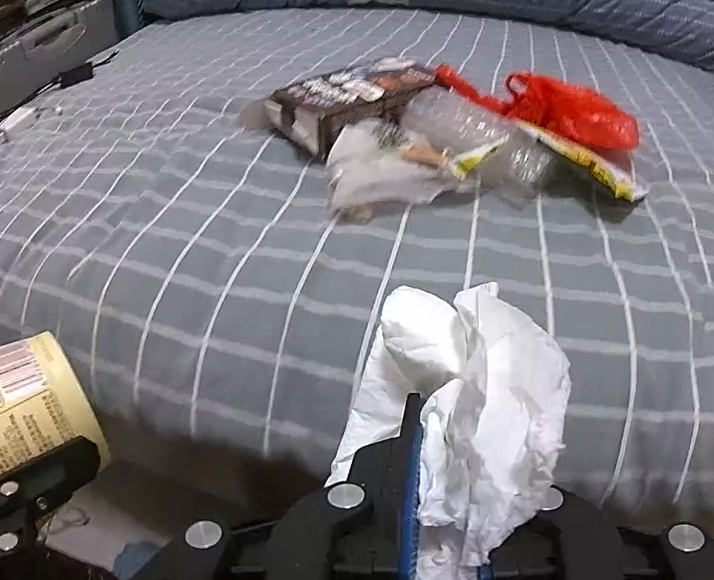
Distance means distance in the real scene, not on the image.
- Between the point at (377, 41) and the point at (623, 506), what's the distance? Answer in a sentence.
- That's roughly 29.7 in.
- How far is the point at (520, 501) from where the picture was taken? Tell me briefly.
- Depth: 2.7 in.
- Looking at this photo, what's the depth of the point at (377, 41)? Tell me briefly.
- 27.8 in from the camera.
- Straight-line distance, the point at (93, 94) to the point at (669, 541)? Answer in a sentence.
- My estimate is 33.4 in.
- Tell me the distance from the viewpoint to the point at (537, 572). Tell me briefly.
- 2.3 in or so.
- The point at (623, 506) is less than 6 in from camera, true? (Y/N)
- N
